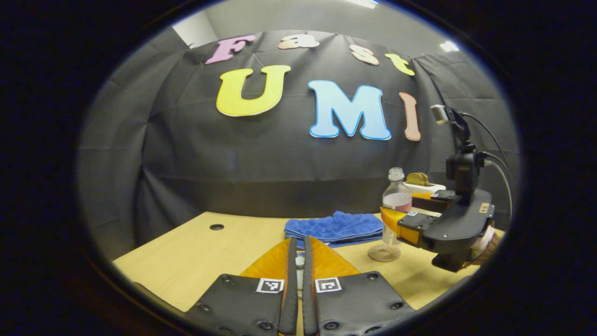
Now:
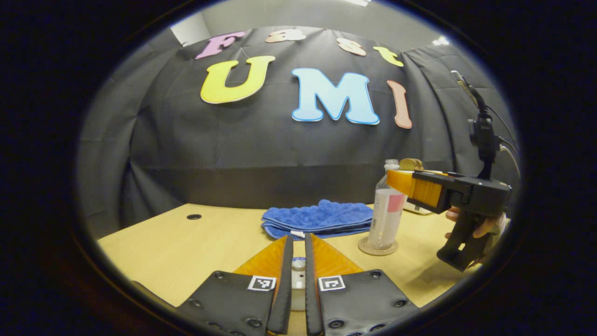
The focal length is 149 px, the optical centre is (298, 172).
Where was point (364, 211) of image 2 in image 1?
[373, 222]
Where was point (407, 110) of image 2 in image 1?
[417, 122]
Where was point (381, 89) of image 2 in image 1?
[394, 102]
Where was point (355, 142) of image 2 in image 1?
[368, 157]
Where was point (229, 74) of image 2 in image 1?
[245, 84]
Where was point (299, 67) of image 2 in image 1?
[314, 79]
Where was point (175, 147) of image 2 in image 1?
[192, 158]
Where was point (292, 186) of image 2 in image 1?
[309, 198]
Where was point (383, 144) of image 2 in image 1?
[393, 157]
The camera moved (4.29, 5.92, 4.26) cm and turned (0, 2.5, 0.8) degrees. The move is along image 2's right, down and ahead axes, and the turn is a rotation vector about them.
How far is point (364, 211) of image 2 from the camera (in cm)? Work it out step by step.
In image 1: (373, 222)
Lens distortion: too large to triangulate
Depth by eye ≈ 41.4 cm
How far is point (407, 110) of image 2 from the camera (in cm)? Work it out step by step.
In image 1: (417, 122)
Lens distortion: too large to triangulate
Depth by eye ≈ 59.8 cm
